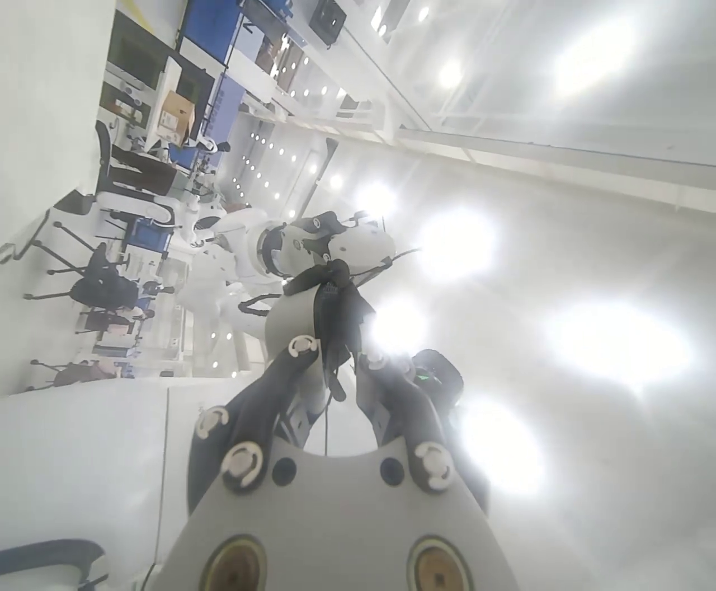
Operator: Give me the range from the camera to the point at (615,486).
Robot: Looks like 60.4 in.
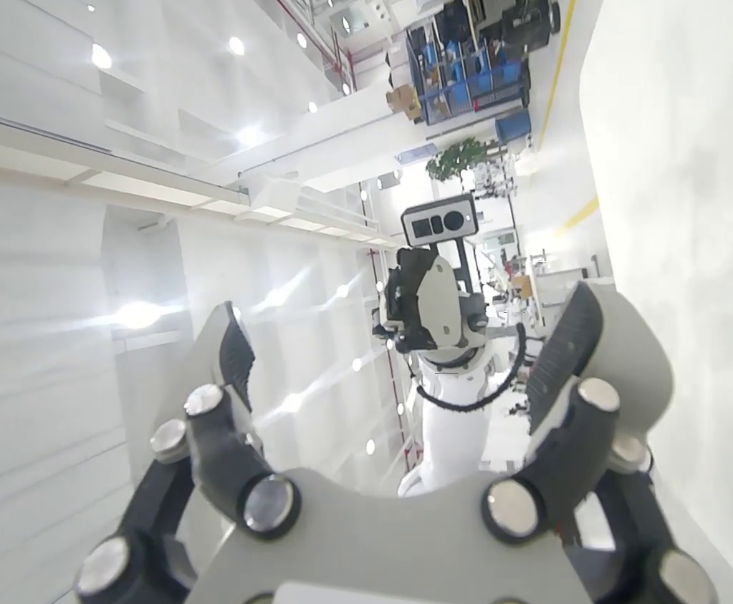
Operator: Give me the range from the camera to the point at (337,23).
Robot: Looks like 220.2 in.
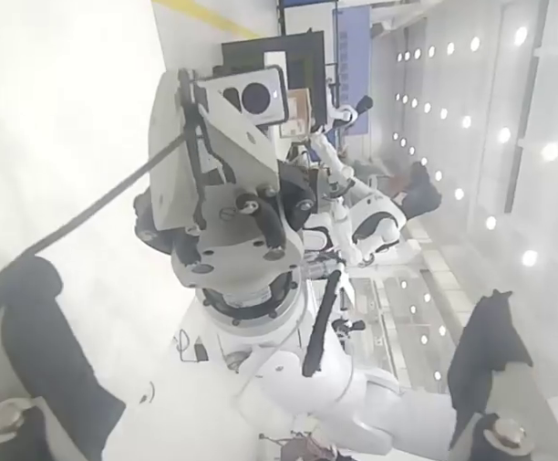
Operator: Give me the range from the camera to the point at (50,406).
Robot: Looks like 3.0 in.
